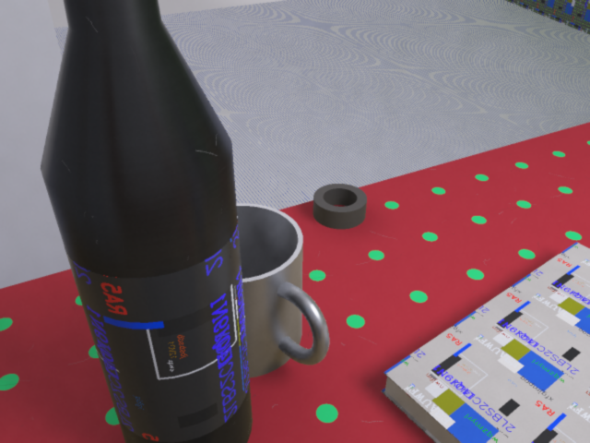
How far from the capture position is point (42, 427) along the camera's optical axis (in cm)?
32.4

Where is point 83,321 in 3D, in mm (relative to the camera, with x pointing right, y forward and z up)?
(-157, 396, -74)

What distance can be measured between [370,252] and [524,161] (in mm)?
251

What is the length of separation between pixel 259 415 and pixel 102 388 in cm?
10.5

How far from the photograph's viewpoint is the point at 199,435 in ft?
0.899

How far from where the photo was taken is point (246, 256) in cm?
39.7

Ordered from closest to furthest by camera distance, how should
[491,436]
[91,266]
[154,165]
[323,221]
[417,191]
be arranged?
[154,165] → [91,266] → [491,436] → [323,221] → [417,191]

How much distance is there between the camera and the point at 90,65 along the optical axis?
180 mm

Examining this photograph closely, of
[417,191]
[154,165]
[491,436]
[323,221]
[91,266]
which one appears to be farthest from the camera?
[417,191]

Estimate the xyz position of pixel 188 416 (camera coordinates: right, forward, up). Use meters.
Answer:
(-0.052, 0.263, -0.096)

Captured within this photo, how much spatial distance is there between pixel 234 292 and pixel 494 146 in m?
2.474

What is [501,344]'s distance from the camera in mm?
354

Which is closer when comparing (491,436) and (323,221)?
(491,436)

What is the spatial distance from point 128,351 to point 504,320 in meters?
0.258

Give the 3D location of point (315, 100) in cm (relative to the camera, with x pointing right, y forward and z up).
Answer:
(11.4, 294.7, 66.8)

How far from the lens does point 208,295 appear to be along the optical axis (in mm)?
229

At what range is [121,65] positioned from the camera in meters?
0.180

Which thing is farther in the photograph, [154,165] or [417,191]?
[417,191]

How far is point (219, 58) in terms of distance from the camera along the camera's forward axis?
3520mm

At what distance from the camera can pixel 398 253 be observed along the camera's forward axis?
463mm

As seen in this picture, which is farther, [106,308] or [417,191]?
[417,191]

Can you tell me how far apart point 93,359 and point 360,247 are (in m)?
0.233

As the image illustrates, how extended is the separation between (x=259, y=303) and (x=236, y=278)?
76 millimetres
